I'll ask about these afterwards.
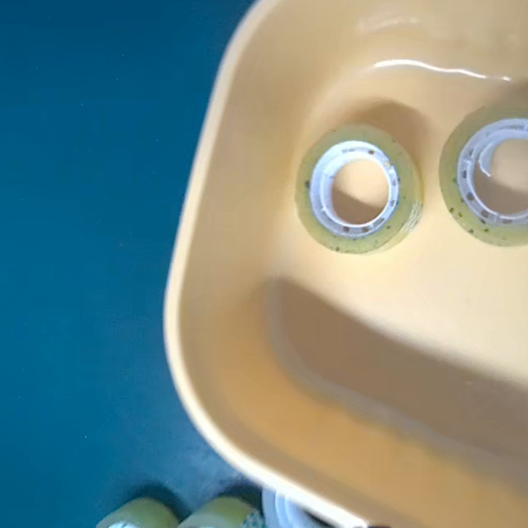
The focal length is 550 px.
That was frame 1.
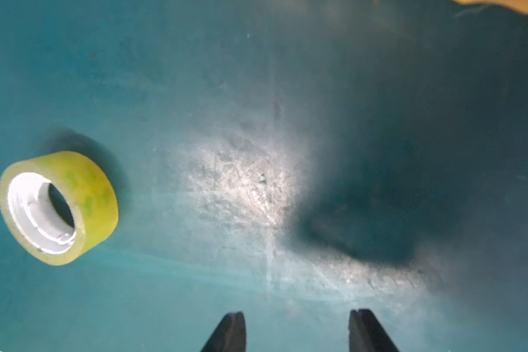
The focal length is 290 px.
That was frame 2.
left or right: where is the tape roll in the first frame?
right
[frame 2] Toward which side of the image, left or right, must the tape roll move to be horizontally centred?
right
